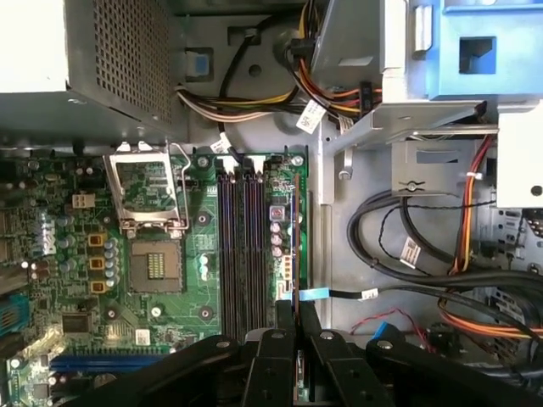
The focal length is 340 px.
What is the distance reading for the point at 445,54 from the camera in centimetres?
9.9

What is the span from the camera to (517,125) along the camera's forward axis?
0.108m

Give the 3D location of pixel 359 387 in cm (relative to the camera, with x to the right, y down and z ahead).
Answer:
(2.1, 4.4, 8.2)

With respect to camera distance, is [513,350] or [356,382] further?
[513,350]

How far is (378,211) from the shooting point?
271mm

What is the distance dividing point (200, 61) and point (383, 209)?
7.32 inches

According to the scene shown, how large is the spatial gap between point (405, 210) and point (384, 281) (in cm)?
6.4

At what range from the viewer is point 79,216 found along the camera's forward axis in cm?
26.0

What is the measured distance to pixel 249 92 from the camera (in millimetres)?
260

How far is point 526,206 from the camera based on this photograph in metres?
0.110

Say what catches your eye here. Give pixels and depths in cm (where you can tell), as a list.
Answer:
- open processor socket (152, 264): 26.0 cm
- ram (296, 247)

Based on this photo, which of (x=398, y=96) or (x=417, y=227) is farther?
(x=417, y=227)

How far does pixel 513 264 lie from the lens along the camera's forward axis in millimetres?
244

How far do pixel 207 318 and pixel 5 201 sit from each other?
181mm

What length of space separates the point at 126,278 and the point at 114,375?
0.078m

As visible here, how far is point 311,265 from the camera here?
0.269 meters

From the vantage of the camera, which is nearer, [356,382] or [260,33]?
[356,382]

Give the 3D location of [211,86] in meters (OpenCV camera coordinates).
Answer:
(-0.047, -0.094, 0.260)
